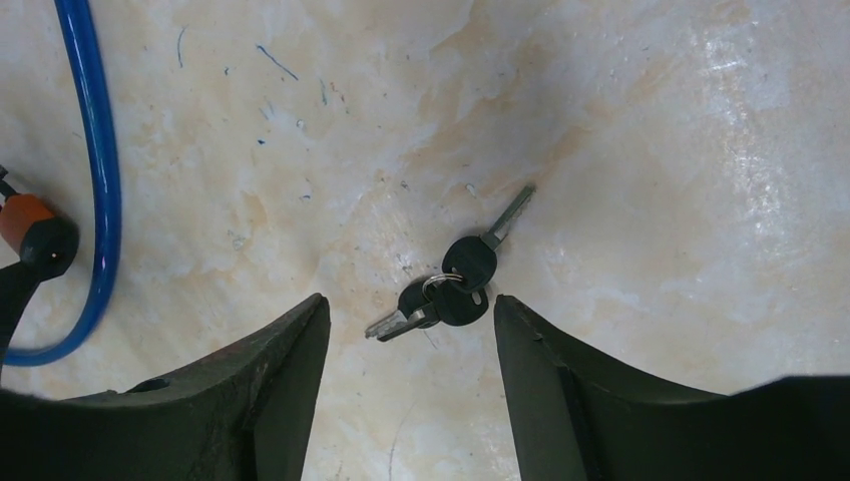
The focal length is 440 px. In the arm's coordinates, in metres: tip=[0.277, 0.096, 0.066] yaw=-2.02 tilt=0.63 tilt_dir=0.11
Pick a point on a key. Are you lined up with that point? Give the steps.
Key: pixel (470, 261)
Spot straight below the gripper: (453, 257)
Gap right in the picture ≈ 0.007 m
Gap up in the picture ≈ -0.001 m
Picture right, in the arm's axes = (cos(yaw), sin(yaw)) = (cos(-2.02), sin(-2.02)) = (-0.434, -0.901)
Picture up, in the arm's axes = (-sin(yaw), cos(yaw)) = (0.901, -0.434)
Move = gap right * picture right + gap up * picture up = 0.007 * (-0.434, -0.901) + (-0.001) * (0.901, -0.434) = (-0.004, -0.006) m
Goal = tip + move = (0.277, 0.096) + (-0.004, -0.006) = (0.273, 0.090) m
Distance to move = sqrt((-0.004)^2 + (-0.006)^2) = 0.007 m
Lined up (within 0.02 m)? 0.007 < 0.02, so yes
